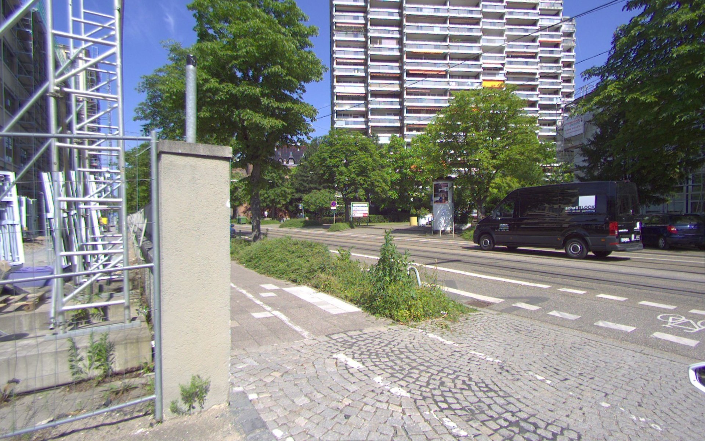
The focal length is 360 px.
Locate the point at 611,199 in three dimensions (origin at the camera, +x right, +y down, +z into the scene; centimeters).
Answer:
(813, -73, 1146)

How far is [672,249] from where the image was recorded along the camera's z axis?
47.7 feet

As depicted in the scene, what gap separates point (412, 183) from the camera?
50133 mm

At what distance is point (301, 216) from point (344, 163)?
597 inches

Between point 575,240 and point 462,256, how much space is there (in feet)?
12.4

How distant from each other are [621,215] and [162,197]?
12.7m

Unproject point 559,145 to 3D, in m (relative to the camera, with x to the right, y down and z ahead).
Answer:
(20.39, -7.44, 36.06)

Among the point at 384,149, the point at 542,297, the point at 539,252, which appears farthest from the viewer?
the point at 384,149

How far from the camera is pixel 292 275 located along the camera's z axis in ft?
27.9

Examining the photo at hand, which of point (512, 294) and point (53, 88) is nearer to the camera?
point (53, 88)

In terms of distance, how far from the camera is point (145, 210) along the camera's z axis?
2542 mm

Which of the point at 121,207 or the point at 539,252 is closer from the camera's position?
the point at 121,207

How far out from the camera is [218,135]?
53.1 ft

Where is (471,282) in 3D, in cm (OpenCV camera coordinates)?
(276, 137, 861)

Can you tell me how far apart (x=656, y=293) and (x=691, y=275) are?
2877mm

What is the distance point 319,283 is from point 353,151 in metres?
35.5

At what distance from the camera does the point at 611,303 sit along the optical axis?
641 cm

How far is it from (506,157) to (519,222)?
1207cm

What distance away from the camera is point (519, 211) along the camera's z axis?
14.2 metres

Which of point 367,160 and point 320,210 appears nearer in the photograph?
point 367,160

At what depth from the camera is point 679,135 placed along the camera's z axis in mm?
17581

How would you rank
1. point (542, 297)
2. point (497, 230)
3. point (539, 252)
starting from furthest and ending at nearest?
point (497, 230), point (539, 252), point (542, 297)

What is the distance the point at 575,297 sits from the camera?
6965mm
